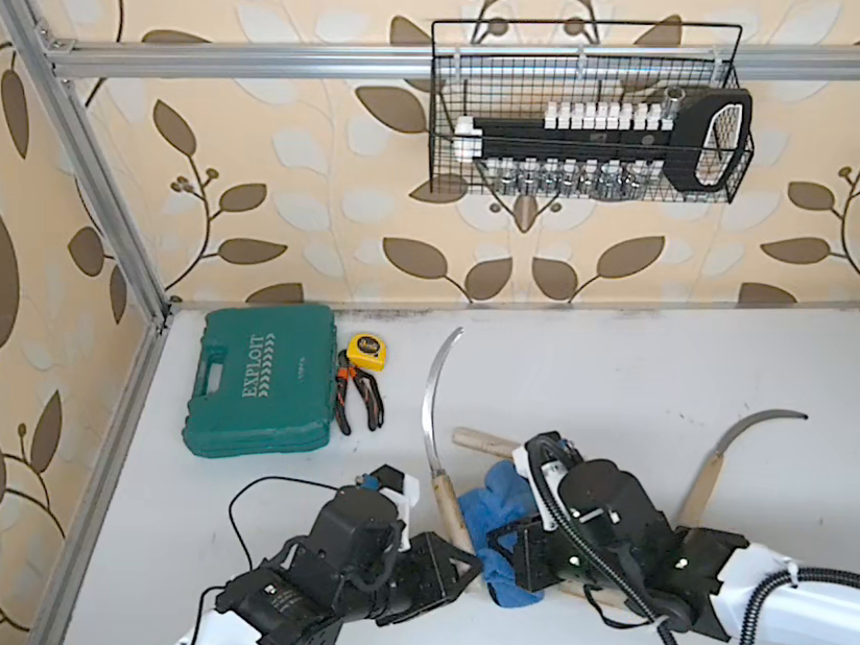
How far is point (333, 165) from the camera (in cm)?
107.0
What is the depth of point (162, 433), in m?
1.082
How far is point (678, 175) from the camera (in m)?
0.888
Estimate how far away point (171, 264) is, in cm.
121.6
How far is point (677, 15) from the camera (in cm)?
91.0
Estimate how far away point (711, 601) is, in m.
0.589
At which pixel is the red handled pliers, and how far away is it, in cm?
(345, 372), 113.5 cm
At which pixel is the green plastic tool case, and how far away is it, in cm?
(264, 378), 107.5 cm
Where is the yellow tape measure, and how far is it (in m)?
(366, 350), 1.146 m
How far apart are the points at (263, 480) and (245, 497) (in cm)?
2.4
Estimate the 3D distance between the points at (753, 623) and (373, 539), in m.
0.299
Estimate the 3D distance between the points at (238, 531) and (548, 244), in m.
0.673
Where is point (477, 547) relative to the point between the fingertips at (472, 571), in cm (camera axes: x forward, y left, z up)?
0.5, -0.5, 2.4
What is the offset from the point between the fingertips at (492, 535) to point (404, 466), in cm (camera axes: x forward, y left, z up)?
-5.1, 9.0, 8.1
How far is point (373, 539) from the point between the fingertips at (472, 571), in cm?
20.3
